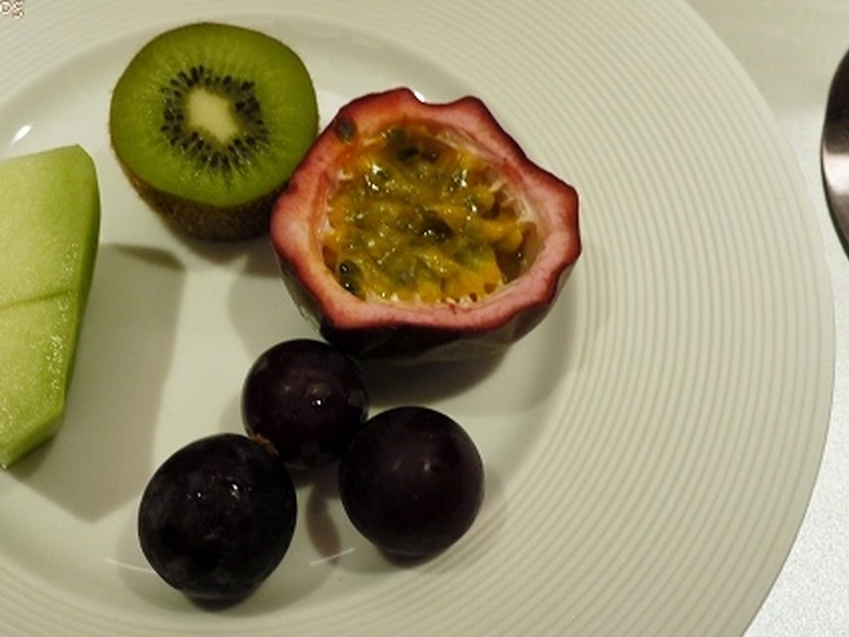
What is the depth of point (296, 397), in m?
0.214
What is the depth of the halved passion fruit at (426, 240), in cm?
24.1
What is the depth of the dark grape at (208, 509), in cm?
21.6
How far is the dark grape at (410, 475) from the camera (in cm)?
21.7
